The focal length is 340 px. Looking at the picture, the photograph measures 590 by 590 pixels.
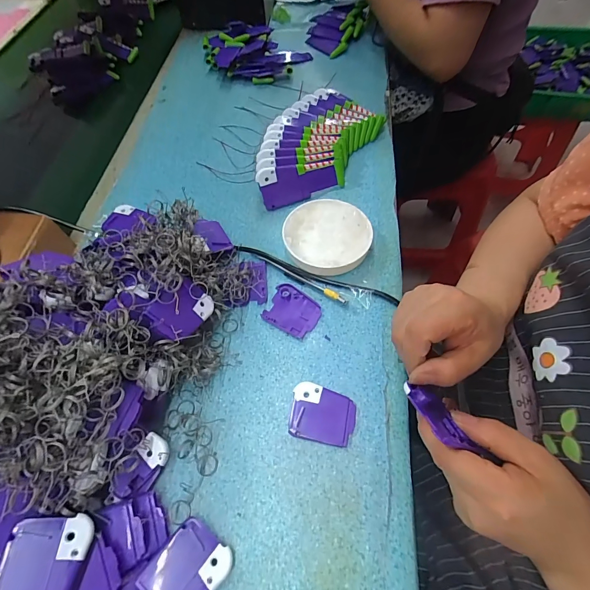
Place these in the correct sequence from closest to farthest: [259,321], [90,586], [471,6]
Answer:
1. [90,586]
2. [259,321]
3. [471,6]

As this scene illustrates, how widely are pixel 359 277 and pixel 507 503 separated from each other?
0.828 feet

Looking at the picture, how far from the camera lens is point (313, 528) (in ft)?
0.942

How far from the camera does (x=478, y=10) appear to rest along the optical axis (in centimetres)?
50.0

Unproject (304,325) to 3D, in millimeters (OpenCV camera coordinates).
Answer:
(10, 34, 378)

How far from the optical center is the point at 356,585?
0.268m

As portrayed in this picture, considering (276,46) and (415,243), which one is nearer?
(276,46)

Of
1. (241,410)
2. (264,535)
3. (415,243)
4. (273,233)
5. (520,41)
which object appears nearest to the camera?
(264,535)

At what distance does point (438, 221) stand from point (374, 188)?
97.3cm

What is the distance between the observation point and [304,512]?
0.293 metres

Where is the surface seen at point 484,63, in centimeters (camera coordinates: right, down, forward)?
(34.7, -42.4, 62.0)

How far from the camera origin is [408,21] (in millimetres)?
550

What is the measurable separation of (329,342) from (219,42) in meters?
0.639

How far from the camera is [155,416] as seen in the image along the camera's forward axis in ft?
1.092

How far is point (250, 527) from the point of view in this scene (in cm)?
28.9

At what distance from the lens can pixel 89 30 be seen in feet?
2.270

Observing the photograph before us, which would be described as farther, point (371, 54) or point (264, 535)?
point (371, 54)

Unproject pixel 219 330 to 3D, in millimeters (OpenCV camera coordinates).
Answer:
(-85, 40, 382)

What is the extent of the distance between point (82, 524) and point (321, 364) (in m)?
0.235

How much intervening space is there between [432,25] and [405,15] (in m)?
0.066

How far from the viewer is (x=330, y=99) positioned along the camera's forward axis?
53.3 cm

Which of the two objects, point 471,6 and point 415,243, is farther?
point 415,243

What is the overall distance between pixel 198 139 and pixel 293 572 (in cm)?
56.5
